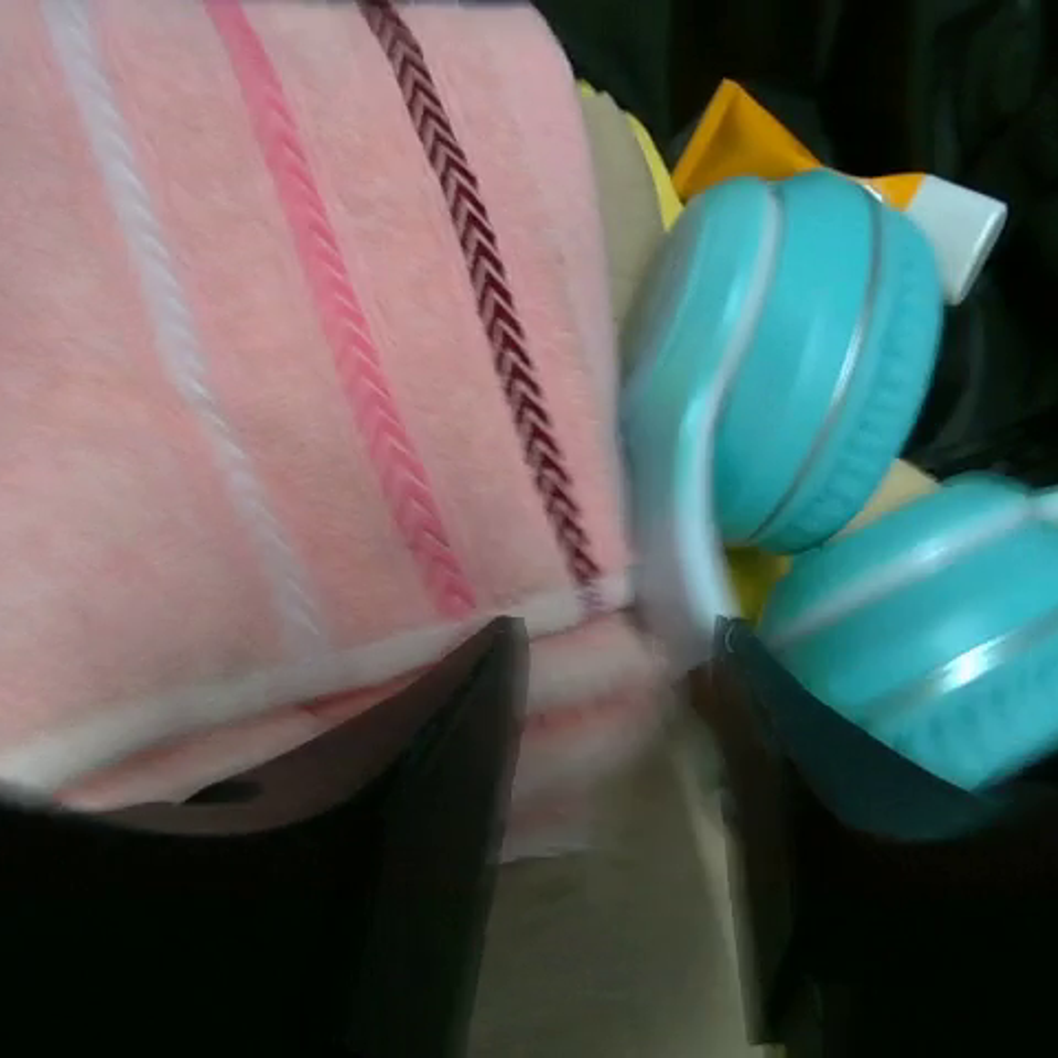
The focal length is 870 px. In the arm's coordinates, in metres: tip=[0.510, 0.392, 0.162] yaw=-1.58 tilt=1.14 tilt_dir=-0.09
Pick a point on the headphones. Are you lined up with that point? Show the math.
Headphones: pixel (968, 627)
Spot straight below the gripper: (610, 644)
Gap right in the picture ≈ 0.067 m
Gap up in the picture ≈ 0.004 m
Picture right, in the arm's axes = (cos(yaw), sin(yaw)) = (cos(-1.58), sin(-1.58)) = (-0.009, -1.000)
Picture up, in the arm's axes = (-sin(yaw), cos(yaw)) = (1.000, -0.009)
Move = gap right × picture right + gap up × picture up = 0.067 × (-0.009, -1.000) + 0.004 × (1.000, -0.009) = (0.003, -0.067) m
Target = tip + move = (0.510, 0.392) + (0.003, -0.067) = (0.513, 0.325) m
Length of the move = √(0.003² + (-0.067)²) = 0.067 m
Lined up (within 0.02 m)? 0.067 ≥ 0.02, so no
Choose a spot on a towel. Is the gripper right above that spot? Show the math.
Towel: pixel (283, 331)
Spot straight below the gripper: (610, 644)
Gap right in the picture ≈ -0.060 m
Gap up in the picture ≈ 0.052 m
Picture right, in the arm's axes = (cos(yaw), sin(yaw)) = (cos(-1.58), sin(-1.58)) = (-0.009, -1.000)
Picture up, in the arm's axes = (-sin(yaw), cos(yaw)) = (1.000, -0.009)
Move = gap right × picture right + gap up × picture up = -0.060 × (-0.009, -1.000) + 0.052 × (1.000, -0.009) = (0.053, 0.060) m
Target = tip + move = (0.510, 0.392) + (0.053, 0.060) = (0.563, 0.452) m
Length of the move = √(0.053² + 0.060²) = 0.080 m
Lined up (within 0.02 m)? 0.080 ≥ 0.02, so no
